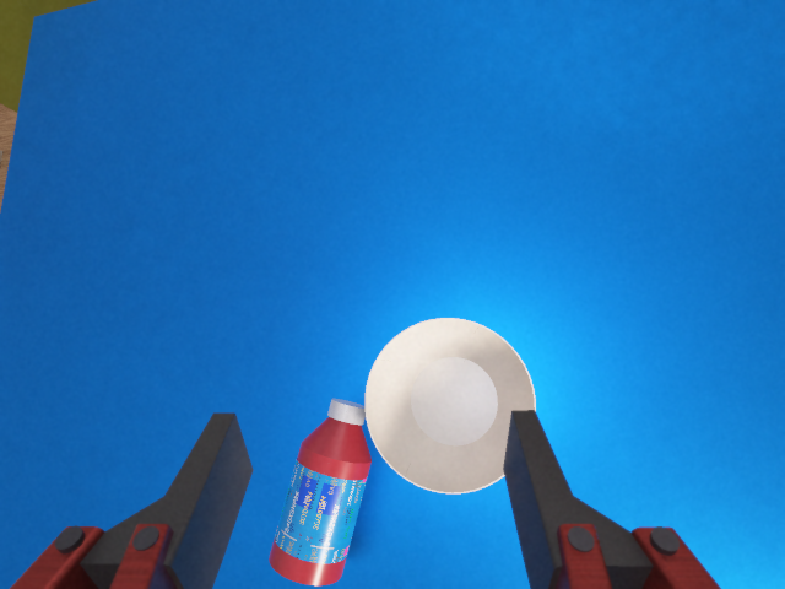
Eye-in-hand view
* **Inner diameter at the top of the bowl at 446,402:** 12.0 centimetres
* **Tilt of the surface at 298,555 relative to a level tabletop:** 3°
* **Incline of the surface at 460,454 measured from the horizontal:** 52°
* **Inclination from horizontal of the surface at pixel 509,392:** 56°
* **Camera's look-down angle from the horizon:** 72°
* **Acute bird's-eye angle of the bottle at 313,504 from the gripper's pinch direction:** 74°
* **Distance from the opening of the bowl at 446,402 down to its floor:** 5.3 centimetres
